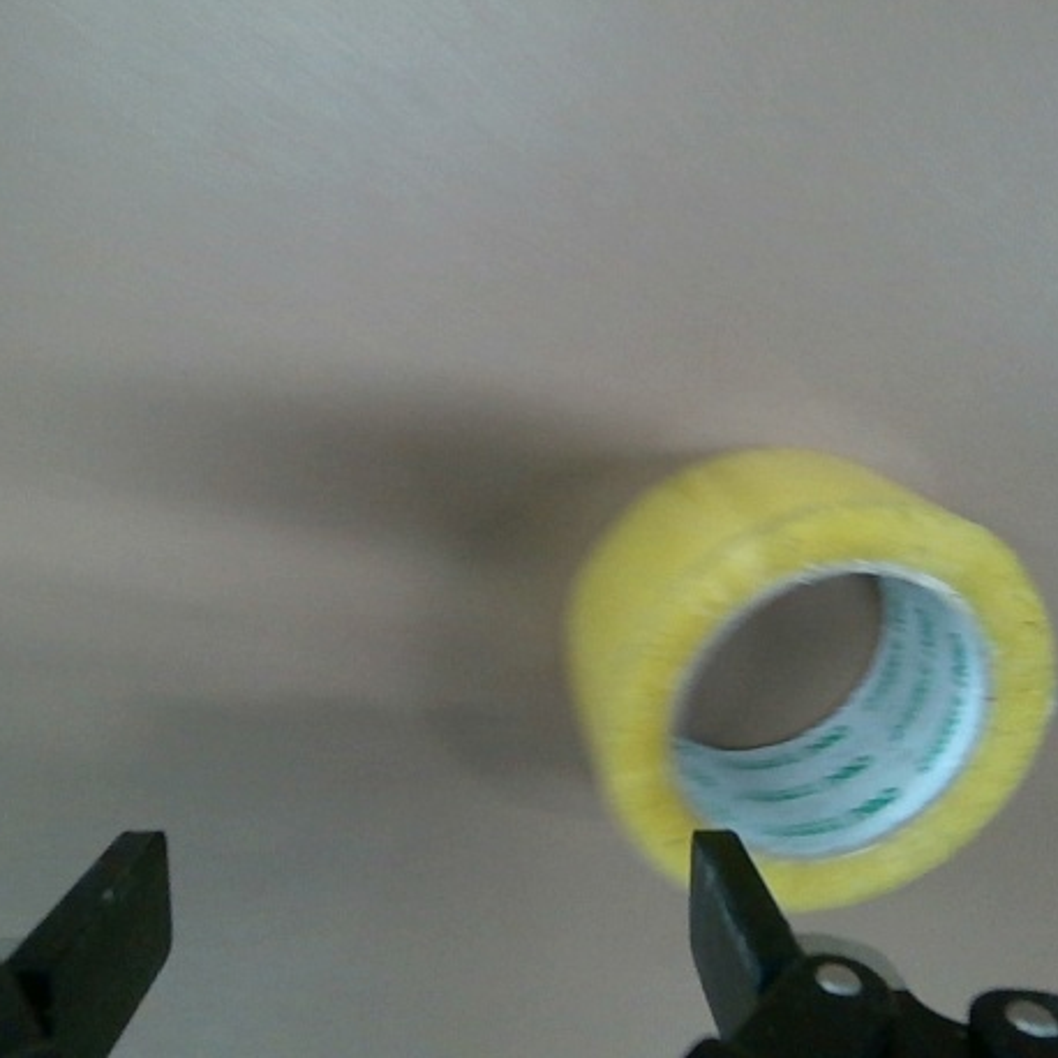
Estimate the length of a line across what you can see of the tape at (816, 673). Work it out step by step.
Real size ≈ 12.0 cm
Edges: (578, 577), (1012, 794)
Size in the image = √((1012 - 578)² + (794 - 577)²) = 485 px
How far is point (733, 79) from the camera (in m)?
0.205
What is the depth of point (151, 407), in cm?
21.5
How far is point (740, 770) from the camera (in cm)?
25.6
